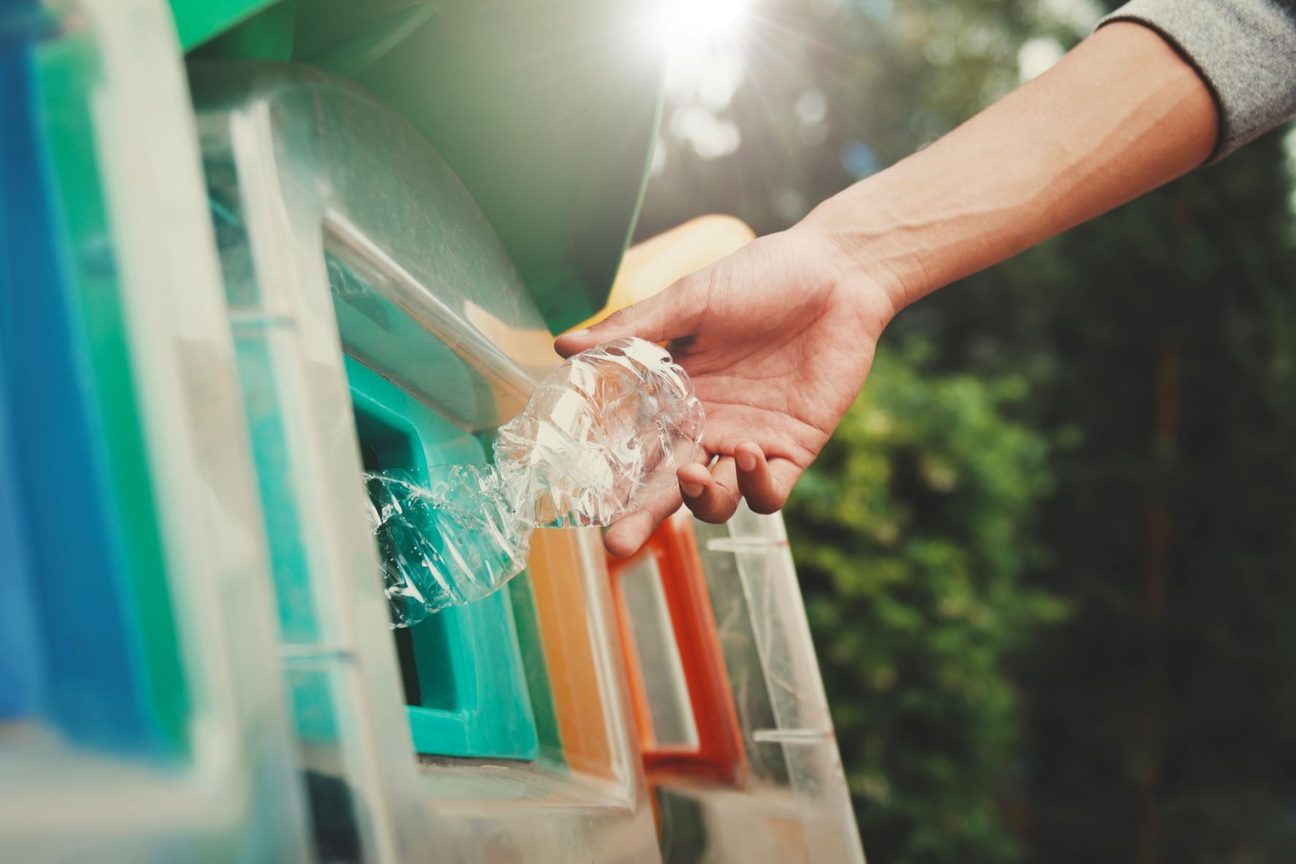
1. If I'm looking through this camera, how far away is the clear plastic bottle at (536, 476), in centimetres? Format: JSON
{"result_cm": 58}
